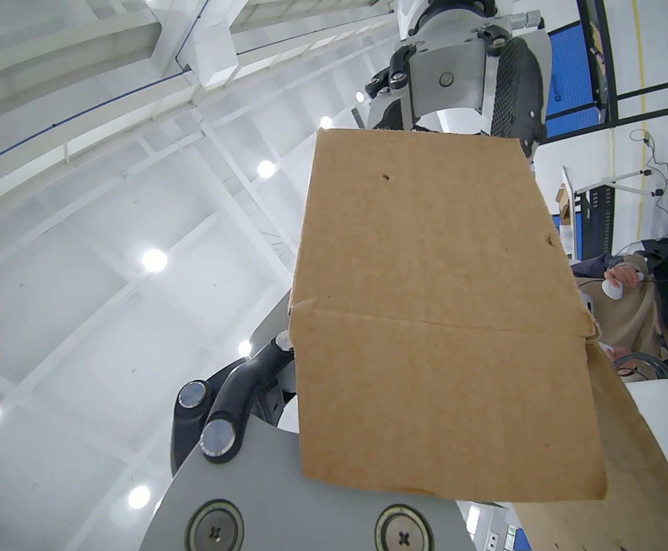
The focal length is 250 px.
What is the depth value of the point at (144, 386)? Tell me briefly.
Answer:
Maybe 4.06 m.
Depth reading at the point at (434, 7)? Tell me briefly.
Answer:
The camera is 0.16 m from the point at (434, 7).
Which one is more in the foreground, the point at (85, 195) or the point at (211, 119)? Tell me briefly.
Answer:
The point at (85, 195) is nearer.
